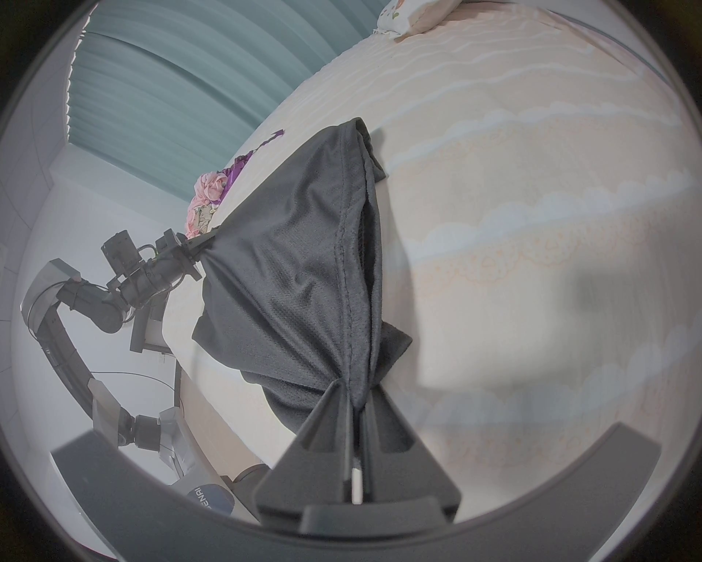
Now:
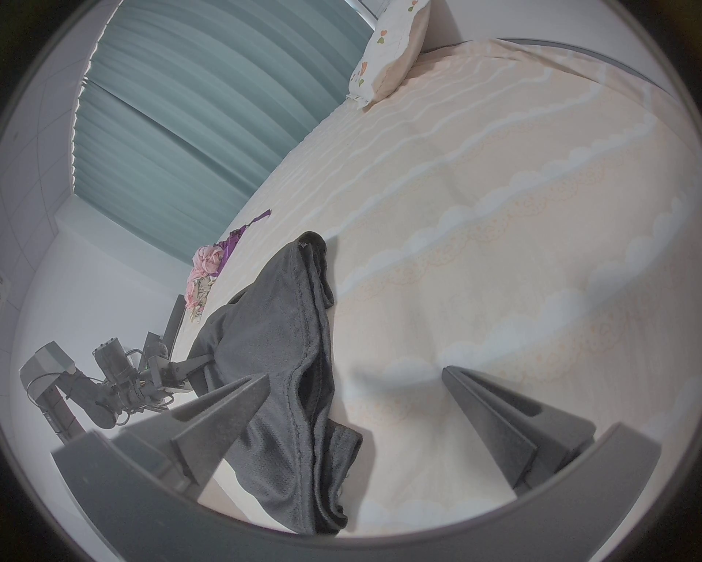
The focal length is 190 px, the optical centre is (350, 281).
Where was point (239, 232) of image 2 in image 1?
[245, 157]
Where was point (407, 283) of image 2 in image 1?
[453, 164]
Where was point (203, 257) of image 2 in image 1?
[205, 183]
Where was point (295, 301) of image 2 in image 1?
[323, 184]
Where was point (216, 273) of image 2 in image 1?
[219, 201]
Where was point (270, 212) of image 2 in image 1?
[283, 132]
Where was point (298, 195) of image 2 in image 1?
[319, 112]
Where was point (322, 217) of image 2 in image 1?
hidden
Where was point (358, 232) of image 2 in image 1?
[395, 129]
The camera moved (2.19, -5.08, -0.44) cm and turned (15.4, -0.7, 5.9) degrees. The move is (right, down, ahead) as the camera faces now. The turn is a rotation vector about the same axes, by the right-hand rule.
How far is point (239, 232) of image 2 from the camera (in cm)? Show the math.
Match in image 1: (245, 157)
Lens distortion: too large to triangulate
Depth by eye ≈ 66.2 cm
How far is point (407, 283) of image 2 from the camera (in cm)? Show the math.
Match in image 1: (453, 164)
Lens distortion: too large to triangulate
Depth by eye ≈ 11.5 cm
